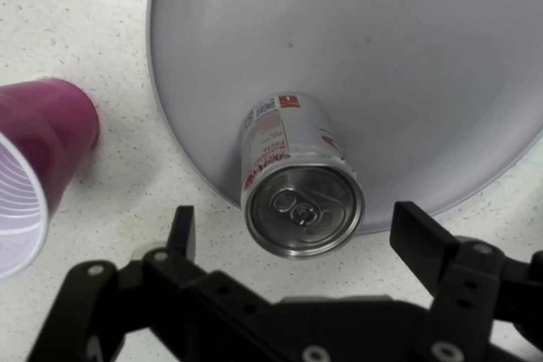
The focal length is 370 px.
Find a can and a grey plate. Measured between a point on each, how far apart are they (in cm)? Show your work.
Can: at (302, 196), depth ≈ 16.2 cm
Grey plate: at (419, 69), depth ≈ 23.7 cm
Gap across the image ≈ 12.0 cm
Depth gap = 23.7 - 16.2 = 7.5 cm
Straight-line distance = √(gap across the image² + depth gap²) = √(12.0² + 7.5²) = 14.2 cm
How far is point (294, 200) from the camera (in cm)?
16.3
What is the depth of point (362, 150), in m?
0.263
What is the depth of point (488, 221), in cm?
29.0
